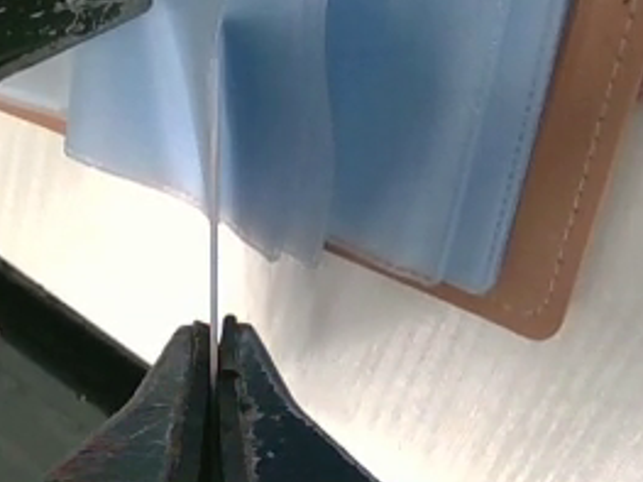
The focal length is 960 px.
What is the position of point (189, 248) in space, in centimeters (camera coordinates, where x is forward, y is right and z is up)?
(19.1, -2.7, -0.1)

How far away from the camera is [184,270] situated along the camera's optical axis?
19.4cm

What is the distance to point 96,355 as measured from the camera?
223 mm

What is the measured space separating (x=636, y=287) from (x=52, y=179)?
0.121 meters

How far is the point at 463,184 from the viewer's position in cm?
14.4

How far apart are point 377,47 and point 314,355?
0.067 metres

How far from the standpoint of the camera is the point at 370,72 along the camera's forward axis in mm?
144

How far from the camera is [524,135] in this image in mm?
136

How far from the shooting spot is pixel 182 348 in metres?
0.128

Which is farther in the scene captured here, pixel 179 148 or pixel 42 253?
pixel 42 253

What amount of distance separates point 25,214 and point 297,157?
87 millimetres

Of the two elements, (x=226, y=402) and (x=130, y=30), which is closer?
(x=226, y=402)

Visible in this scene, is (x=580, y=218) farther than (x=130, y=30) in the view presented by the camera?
No

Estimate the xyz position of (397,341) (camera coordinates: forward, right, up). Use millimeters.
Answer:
(172, 13, -18)

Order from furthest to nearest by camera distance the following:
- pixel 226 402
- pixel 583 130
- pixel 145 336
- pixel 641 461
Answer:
pixel 145 336 → pixel 641 461 → pixel 583 130 → pixel 226 402

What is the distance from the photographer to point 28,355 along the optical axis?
23.4cm

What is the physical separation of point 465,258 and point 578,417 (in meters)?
0.034

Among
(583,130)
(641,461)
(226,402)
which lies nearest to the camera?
(226,402)

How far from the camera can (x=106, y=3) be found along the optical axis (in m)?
0.149

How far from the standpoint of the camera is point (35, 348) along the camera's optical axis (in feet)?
0.761

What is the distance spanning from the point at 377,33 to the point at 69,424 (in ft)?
0.465

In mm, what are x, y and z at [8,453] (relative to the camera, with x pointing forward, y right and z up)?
(256, -85, -58)
